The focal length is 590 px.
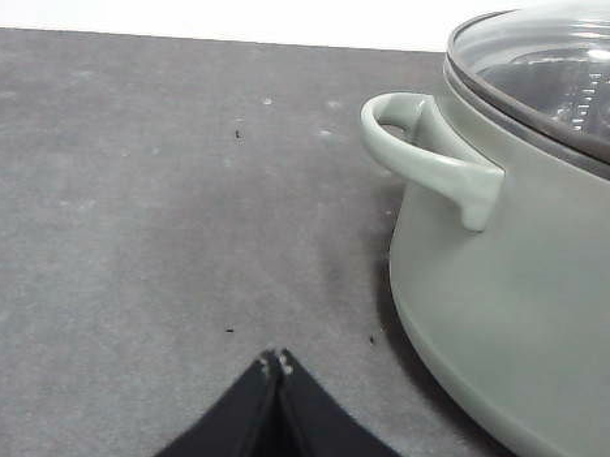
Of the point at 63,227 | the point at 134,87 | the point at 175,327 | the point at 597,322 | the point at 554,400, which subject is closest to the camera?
the point at 597,322

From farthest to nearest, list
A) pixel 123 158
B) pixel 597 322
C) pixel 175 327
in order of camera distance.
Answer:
1. pixel 123 158
2. pixel 175 327
3. pixel 597 322

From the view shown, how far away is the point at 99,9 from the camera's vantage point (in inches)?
27.81

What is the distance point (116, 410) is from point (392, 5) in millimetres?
630

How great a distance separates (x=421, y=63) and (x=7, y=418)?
1.981ft

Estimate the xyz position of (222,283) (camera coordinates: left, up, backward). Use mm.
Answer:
(47, -31, -330)

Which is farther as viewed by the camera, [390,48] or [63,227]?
[390,48]

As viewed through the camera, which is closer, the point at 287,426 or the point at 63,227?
the point at 287,426

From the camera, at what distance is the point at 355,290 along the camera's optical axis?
1.101ft

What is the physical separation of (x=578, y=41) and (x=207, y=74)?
0.390 meters

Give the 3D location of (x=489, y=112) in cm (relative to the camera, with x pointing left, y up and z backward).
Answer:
(-6.3, 4.0, -20.9)

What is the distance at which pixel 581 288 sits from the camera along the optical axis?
19.0 centimetres

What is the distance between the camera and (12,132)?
47.1cm

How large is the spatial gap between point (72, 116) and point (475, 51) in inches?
14.00

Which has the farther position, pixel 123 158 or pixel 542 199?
pixel 123 158

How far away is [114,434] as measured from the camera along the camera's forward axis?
0.241 metres

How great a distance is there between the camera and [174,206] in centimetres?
39.6

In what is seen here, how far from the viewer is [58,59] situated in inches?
24.56

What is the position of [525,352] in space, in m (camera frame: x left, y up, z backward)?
(-0.078, -0.044, -0.213)

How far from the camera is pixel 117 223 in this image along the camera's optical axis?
0.373 m

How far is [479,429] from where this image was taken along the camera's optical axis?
26.1 cm

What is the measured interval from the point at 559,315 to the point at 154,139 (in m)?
0.364

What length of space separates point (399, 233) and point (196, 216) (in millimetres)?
153
